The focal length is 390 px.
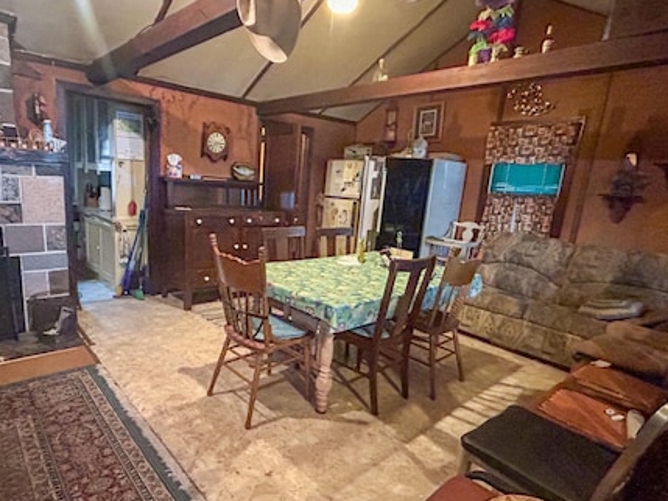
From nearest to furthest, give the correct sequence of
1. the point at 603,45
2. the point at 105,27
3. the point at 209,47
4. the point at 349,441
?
the point at 349,441
the point at 603,45
the point at 105,27
the point at 209,47

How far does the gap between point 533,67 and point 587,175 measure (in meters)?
1.93

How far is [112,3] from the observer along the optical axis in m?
2.97

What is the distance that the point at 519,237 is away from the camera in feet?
13.7

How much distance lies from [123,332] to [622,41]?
3936 mm

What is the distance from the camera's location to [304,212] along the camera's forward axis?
5210 millimetres

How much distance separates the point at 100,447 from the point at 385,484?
53.6 inches

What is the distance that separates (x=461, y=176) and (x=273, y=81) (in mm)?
2535

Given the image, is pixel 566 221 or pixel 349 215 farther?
pixel 349 215

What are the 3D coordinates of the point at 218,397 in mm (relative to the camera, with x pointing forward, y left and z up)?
(2288, 711, -901)

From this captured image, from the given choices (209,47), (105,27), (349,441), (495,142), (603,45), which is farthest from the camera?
(495,142)

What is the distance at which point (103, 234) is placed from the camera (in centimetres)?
445

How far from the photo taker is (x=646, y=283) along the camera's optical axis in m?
3.53

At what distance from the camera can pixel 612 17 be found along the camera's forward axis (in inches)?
104

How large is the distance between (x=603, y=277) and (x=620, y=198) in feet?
2.83

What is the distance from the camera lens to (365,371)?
2.89 m

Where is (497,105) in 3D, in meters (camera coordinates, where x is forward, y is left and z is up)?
(4.79, -1.81, 1.63)

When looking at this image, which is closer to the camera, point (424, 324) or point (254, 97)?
point (424, 324)

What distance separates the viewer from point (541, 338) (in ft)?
11.1

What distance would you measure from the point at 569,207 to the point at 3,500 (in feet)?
16.3

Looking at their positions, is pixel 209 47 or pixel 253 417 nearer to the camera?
pixel 253 417

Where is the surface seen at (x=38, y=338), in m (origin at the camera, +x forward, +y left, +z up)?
(2.84, 2.34, -0.70)

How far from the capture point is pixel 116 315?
3.52 metres
